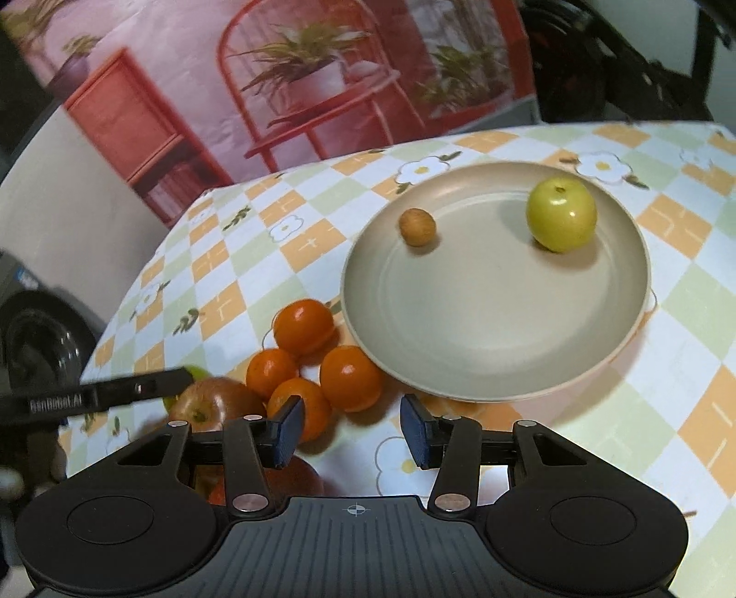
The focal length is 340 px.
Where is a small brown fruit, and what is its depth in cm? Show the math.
Pixel: (417, 227)
Edges: (399, 227), (436, 227)
Apparent size = 436 − 399 = 37 px
Actual size ≈ 2.6 cm
Depth = focal length × actual size ÷ apparent size = 340 × 2.6 ÷ 37 = 23.9 cm
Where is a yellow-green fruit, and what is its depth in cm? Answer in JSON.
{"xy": [560, 208], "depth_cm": 16.5}
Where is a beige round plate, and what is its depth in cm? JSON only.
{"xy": [481, 314], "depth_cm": 19.5}
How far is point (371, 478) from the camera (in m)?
0.171
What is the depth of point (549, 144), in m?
0.268
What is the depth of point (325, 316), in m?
0.225
